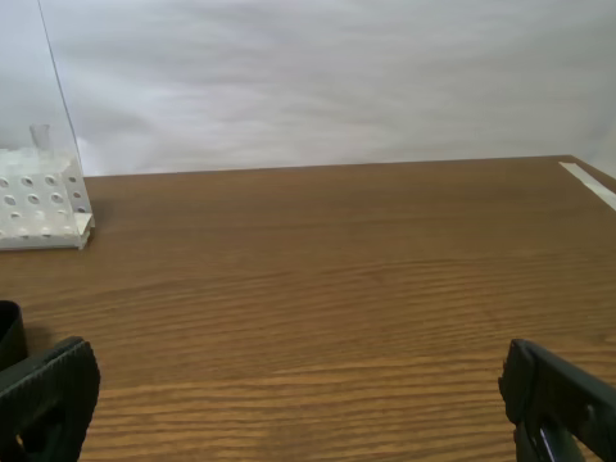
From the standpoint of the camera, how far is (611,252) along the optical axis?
1.536 feet

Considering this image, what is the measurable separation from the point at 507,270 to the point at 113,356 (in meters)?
0.38

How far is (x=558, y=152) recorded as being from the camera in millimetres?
724

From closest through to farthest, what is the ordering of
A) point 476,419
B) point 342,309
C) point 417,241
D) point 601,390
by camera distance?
point 601,390 → point 476,419 → point 342,309 → point 417,241

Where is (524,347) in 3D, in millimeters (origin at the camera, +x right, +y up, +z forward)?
(47, -25, 92)

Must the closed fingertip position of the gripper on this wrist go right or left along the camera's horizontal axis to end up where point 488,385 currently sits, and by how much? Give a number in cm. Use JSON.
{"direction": "right", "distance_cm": 13.4}

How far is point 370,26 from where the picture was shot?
0.56 meters

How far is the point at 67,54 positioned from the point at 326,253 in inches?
16.11

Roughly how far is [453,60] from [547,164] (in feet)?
0.77

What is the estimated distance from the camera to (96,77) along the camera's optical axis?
0.54 m

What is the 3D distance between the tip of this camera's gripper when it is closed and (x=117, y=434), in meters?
0.23

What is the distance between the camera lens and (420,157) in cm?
68.1

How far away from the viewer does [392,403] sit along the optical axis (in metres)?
0.29

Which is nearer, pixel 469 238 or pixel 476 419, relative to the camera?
pixel 476 419

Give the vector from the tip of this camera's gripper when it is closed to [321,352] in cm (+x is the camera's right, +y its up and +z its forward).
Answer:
(1.3, -6.4, 23.1)

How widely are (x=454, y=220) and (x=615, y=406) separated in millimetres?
473

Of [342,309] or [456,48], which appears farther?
[456,48]

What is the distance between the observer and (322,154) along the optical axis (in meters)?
0.65

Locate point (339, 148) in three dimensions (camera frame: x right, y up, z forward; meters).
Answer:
(0.048, 0.127, 0.648)

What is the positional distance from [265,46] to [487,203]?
35.9 cm

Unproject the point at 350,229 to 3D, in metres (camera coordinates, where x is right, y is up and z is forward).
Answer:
(0.050, 0.002, 0.495)

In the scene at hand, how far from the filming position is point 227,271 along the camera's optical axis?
1.370ft

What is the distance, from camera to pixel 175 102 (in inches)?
22.42

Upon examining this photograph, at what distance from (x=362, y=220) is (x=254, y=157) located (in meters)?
0.21

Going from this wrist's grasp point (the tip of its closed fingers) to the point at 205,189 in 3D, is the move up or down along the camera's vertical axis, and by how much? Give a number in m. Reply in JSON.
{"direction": "up", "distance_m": 0.088}

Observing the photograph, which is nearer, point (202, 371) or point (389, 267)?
point (202, 371)

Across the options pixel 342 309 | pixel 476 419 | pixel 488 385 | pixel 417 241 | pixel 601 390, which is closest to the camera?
pixel 601 390
